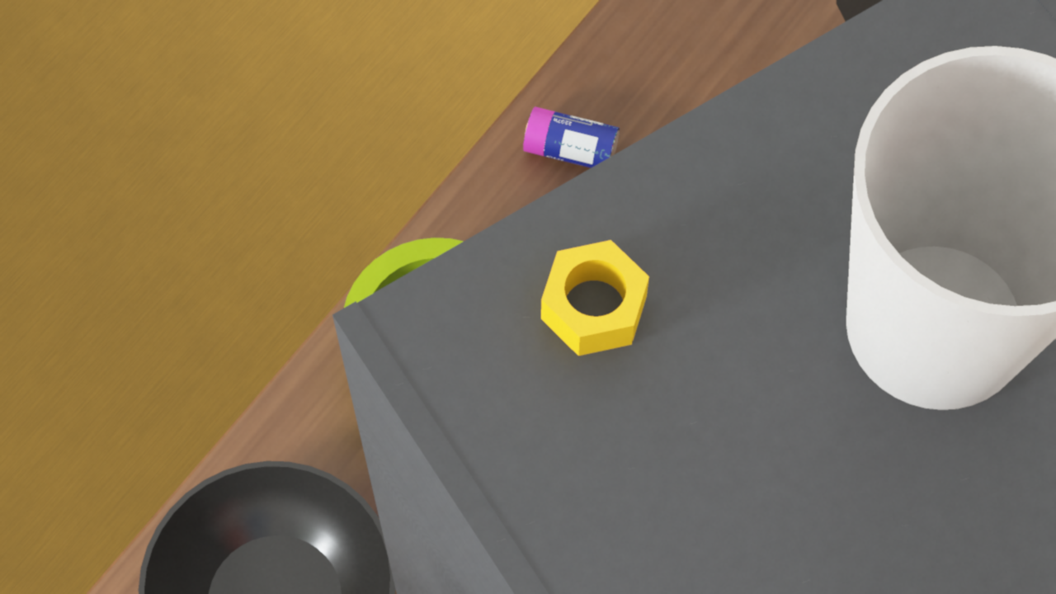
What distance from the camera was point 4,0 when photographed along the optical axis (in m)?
2.168

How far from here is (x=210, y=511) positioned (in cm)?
107.7

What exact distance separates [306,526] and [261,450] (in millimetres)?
54

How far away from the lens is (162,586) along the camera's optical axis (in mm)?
1059

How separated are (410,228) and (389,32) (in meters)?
1.017

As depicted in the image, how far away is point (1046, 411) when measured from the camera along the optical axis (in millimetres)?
690

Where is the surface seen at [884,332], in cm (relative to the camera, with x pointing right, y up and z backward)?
(11.1, -1.1, -64.4)

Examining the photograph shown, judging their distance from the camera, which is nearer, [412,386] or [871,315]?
[871,315]

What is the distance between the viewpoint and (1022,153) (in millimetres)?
653

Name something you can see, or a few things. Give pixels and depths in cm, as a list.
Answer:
- battery (569, 138): 116.0 cm
- cup (957, 226): 69.8 cm

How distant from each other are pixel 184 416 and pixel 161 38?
421mm

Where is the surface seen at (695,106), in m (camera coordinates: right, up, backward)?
(0.097, 0.111, -1.196)

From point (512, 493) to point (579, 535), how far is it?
0.026 m

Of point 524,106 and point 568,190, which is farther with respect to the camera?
point 524,106

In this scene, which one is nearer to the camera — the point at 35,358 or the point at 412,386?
the point at 412,386

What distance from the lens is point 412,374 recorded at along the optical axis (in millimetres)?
696

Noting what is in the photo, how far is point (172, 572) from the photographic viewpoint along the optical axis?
106.6 centimetres

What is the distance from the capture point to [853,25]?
749 mm
